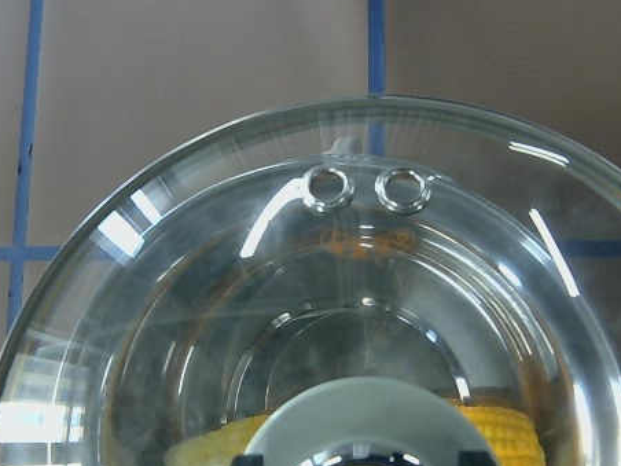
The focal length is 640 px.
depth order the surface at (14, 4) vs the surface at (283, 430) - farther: the surface at (14, 4)
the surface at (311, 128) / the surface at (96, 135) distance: 26.2 cm
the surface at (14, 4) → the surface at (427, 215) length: 39.2 cm
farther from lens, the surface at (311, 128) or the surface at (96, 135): the surface at (96, 135)
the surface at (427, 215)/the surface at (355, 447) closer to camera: the surface at (355, 447)
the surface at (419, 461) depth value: 14.0 cm
